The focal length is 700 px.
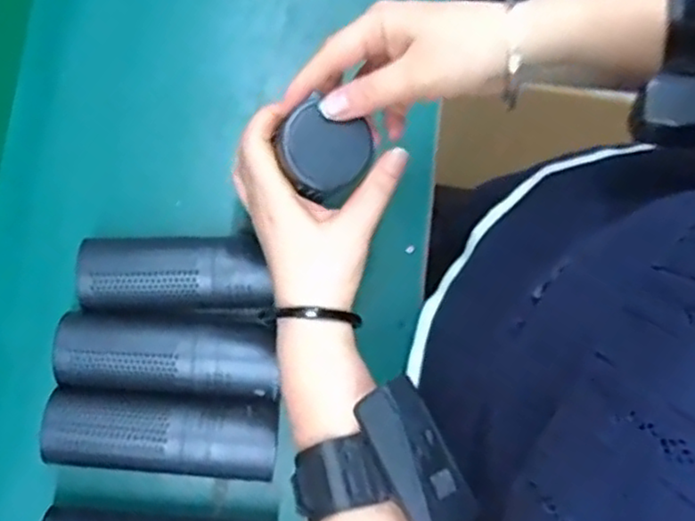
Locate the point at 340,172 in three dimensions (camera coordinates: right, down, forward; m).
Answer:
(-0.005, -0.050, 0.400)

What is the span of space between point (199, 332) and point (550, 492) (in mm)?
331

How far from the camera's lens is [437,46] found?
380 millimetres

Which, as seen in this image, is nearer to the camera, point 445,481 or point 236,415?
point 445,481

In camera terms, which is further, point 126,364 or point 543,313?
point 126,364

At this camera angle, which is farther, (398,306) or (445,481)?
(398,306)

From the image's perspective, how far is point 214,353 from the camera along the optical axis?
500 millimetres

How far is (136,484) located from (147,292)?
6.13 inches

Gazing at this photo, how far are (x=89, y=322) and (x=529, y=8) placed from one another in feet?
1.171

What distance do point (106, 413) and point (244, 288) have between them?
0.129 meters

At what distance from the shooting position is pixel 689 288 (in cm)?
22.2

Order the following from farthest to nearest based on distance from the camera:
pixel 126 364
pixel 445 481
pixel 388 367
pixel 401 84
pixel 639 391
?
pixel 388 367
pixel 126 364
pixel 401 84
pixel 445 481
pixel 639 391

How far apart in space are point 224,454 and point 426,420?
0.664 feet

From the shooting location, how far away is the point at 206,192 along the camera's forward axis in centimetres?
55.7

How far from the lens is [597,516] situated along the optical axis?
20.2 centimetres

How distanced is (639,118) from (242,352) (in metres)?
0.297

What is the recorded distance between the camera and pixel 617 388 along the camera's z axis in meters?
0.223

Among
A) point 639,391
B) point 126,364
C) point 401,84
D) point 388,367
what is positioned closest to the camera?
point 639,391

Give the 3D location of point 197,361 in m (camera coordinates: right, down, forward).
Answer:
(-0.108, 0.072, 0.498)

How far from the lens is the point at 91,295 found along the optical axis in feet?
1.618

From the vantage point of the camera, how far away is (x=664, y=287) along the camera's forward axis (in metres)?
0.233

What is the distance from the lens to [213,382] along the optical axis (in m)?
0.495

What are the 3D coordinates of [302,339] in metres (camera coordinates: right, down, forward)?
(-0.026, 0.044, 0.395)
